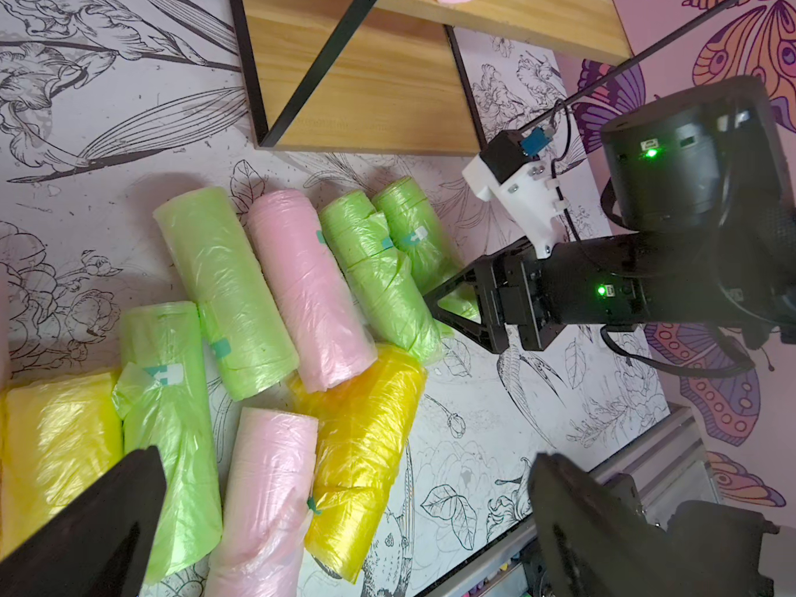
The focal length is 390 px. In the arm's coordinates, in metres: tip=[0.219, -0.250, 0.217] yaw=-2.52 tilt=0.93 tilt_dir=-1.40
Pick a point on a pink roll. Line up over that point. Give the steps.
Pink roll: pixel (307, 284)
Going straight down, the gripper lands at: (207, 432)
Error right in the image: about 0.059 m
Error up in the image: about 0.091 m
Image right, in the arm's axes = (cos(yaw), sin(yaw)) = (cos(-2.52), sin(-2.52)) = (-0.813, -0.582)
Image up, in the arm's axes = (-sin(yaw), cos(yaw)) = (0.582, -0.813)
Move = error right * image right + error up * image up = 0.059 * (-0.813, -0.582) + 0.091 * (0.582, -0.813) = (0.005, -0.108) m
Target = tip + move = (0.219, -0.250) + (0.005, -0.108) = (0.224, -0.358) m
Distance to move = sqrt(0.005^2 + (-0.108)^2) = 0.108 m
Lined up to begin with (within 0.02 m)? 0.108 >= 0.02, so no
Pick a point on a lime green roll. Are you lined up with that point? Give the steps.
Lime green roll: pixel (159, 388)
Going straight down, the gripper lands at: (207, 432)
Error right in the image: about -0.029 m
Error up in the image: about 0.022 m
Image right, in the arm's axes = (cos(yaw), sin(yaw)) = (cos(-2.52), sin(-2.52)) = (-0.813, -0.582)
Image up, in the arm's axes = (-sin(yaw), cos(yaw)) = (0.582, -0.813)
Move = error right * image right + error up * image up = -0.029 * (-0.813, -0.582) + 0.022 * (0.582, -0.813) = (0.036, -0.001) m
Target = tip + move = (0.219, -0.250) + (0.036, -0.001) = (0.255, -0.251) m
Distance to move = sqrt(0.036^2 + (-0.001)^2) = 0.036 m
Lined up (within 0.02 m)? 0.036 >= 0.02, so no
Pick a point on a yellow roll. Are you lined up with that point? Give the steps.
Yellow roll: pixel (365, 413)
Going straight down, the gripper lands at: (207, 432)
Error right in the image: about 0.108 m
Error up in the image: about 0.009 m
Image right, in the arm's axes = (cos(yaw), sin(yaw)) = (cos(-2.52), sin(-2.52)) = (-0.813, -0.582)
Image up, in the arm's axes = (-sin(yaw), cos(yaw)) = (0.582, -0.813)
Move = error right * image right + error up * image up = 0.108 * (-0.813, -0.582) + 0.009 * (0.582, -0.813) = (-0.083, -0.070) m
Target = tip + move = (0.219, -0.250) + (-0.083, -0.070) = (0.136, -0.320) m
Distance to move = sqrt((-0.083)^2 + (-0.070)^2) = 0.109 m
Lined up (within 0.02 m)? 0.109 >= 0.02, so no
